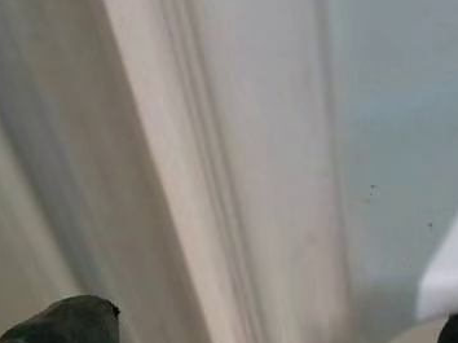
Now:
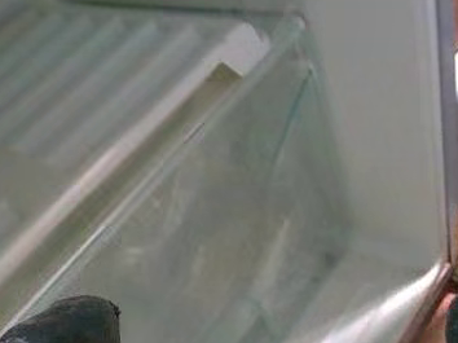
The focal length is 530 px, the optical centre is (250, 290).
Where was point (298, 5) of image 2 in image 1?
out of view
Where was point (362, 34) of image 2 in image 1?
out of view
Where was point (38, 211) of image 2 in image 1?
out of view
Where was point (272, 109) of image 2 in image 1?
out of view
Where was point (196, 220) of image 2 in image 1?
out of view
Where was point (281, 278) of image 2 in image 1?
out of view
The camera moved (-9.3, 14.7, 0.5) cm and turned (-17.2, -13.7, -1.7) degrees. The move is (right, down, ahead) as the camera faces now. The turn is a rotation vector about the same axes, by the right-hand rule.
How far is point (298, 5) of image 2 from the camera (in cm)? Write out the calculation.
In image 1: out of view, so can't triangulate
Estimated depth ≈ 33.3 cm
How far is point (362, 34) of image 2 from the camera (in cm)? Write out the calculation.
In image 1: out of view, so can't triangulate
Estimated depth ≈ 32.5 cm
